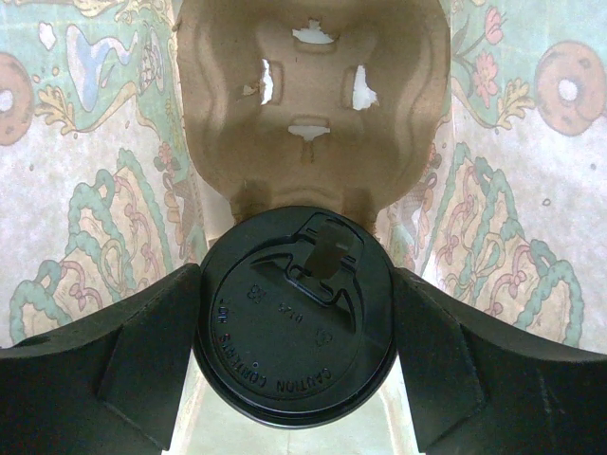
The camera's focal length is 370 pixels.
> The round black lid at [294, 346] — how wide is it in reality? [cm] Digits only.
7.0
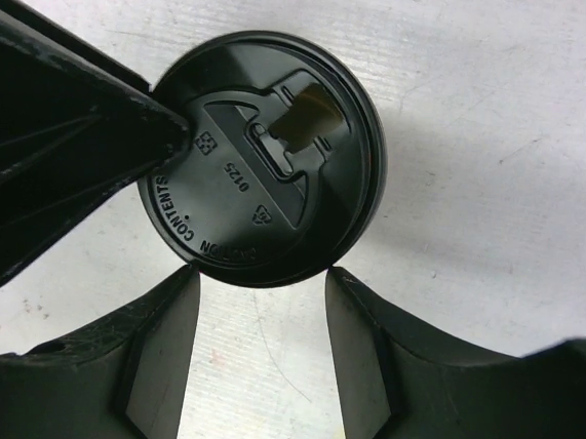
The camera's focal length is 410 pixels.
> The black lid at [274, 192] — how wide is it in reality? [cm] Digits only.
6.4
